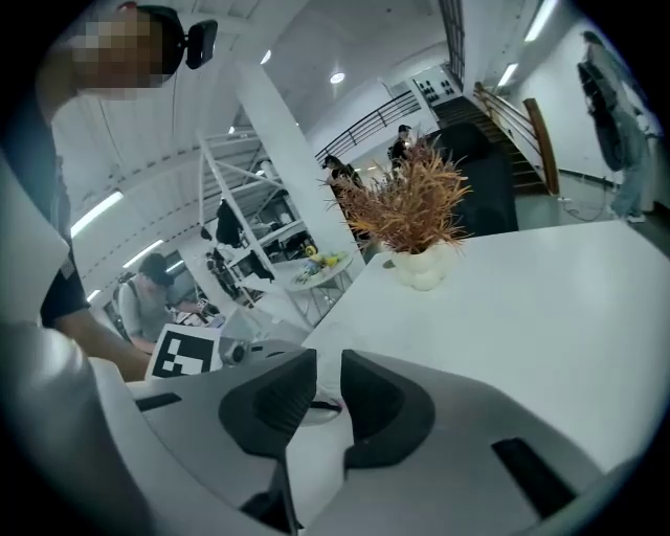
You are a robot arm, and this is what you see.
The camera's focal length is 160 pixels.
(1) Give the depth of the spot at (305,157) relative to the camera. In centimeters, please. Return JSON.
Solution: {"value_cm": 103.8}
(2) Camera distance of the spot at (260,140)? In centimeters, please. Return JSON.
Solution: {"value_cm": 109.3}
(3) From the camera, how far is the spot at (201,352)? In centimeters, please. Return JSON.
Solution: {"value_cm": 12.3}
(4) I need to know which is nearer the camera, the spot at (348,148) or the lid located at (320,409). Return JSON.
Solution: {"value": "lid located at (320,409)"}
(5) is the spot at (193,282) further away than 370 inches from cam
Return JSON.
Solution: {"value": false}
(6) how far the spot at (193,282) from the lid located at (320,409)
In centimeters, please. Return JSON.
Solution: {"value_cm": 564.9}
